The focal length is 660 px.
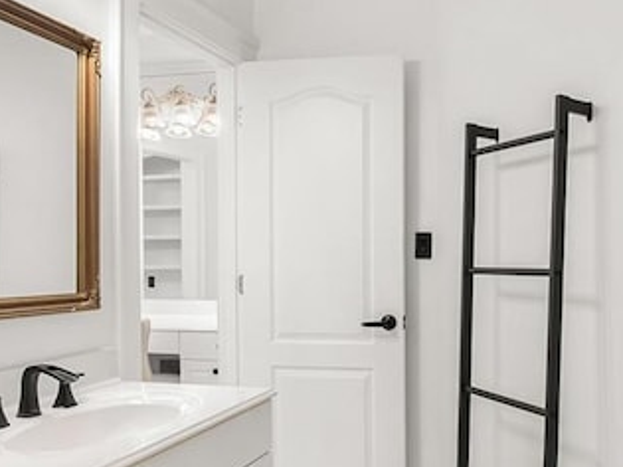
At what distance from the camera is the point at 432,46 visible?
294 cm

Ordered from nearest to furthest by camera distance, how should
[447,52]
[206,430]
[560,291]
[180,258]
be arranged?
[206,430]
[560,291]
[447,52]
[180,258]

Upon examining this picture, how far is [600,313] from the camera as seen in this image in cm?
195

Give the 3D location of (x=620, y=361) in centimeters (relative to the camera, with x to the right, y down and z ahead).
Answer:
(93, 39, 186)

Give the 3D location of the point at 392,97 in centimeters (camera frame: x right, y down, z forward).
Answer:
(36, -58, 287)

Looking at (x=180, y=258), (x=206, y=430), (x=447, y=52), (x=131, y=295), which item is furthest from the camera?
(x=180, y=258)

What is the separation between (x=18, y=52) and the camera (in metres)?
1.95

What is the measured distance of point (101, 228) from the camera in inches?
87.8

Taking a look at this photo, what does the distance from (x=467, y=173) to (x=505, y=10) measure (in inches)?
24.7

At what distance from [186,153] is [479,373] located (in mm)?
2733

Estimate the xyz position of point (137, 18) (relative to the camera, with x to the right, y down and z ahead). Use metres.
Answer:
(-0.55, -0.71, 2.41)

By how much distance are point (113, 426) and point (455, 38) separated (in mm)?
1955

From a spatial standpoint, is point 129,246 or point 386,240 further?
point 386,240

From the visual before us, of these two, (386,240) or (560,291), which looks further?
(386,240)

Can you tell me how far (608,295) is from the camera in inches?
75.5

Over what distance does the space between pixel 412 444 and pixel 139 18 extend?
2.00 metres

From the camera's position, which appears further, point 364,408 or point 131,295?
point 364,408

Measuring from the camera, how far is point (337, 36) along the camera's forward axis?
3117 millimetres

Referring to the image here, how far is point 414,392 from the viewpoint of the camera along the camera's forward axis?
9.49 ft

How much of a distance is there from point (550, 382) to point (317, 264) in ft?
4.17

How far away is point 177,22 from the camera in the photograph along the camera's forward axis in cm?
264

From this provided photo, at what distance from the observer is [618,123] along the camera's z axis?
6.26 feet

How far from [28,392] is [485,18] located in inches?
79.1
